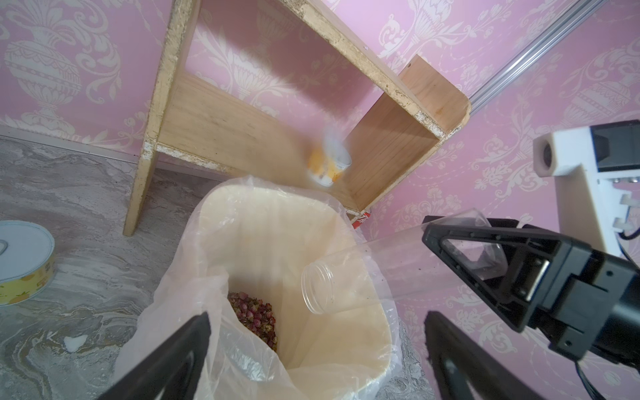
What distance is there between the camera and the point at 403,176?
1.408 feet

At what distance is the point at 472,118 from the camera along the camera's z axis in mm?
707

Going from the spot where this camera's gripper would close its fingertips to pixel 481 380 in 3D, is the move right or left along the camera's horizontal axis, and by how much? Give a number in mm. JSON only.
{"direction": "right", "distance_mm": 48}

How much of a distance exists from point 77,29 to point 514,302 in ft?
1.969

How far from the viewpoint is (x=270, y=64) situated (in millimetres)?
449

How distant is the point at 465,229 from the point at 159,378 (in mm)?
192

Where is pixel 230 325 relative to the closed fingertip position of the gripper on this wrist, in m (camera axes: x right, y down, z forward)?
(-0.071, 0.049, 0.089)

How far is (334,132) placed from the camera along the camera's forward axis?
2.078 ft

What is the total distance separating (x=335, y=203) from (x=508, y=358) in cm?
62.2

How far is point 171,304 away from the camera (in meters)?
0.155

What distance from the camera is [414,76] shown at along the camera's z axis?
1.488ft

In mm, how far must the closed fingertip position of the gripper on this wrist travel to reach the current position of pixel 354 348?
202

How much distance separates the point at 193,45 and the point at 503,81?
78.9cm

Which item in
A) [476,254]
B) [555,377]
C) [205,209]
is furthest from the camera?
[555,377]

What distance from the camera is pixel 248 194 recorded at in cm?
25.7

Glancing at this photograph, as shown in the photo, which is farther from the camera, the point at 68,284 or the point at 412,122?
the point at 412,122

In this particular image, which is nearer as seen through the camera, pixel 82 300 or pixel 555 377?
pixel 82 300

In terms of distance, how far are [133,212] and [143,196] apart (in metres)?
0.042

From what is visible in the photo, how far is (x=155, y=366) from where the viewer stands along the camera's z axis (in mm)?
65

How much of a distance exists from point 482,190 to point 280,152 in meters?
0.602

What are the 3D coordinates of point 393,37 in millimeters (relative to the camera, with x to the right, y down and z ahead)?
(164, -320, 482)

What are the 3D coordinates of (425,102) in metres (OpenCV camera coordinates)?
(0.201, -0.164, 0.417)

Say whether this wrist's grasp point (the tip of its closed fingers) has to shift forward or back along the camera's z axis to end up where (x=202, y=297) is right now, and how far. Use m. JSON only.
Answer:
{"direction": "forward", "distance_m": 0.066}

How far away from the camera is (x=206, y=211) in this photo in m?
0.205

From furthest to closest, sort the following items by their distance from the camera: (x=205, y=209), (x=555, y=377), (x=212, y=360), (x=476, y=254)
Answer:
1. (x=555, y=377)
2. (x=205, y=209)
3. (x=476, y=254)
4. (x=212, y=360)

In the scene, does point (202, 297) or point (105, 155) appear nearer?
point (202, 297)

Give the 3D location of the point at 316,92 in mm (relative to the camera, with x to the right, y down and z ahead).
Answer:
(-3, -227, 526)
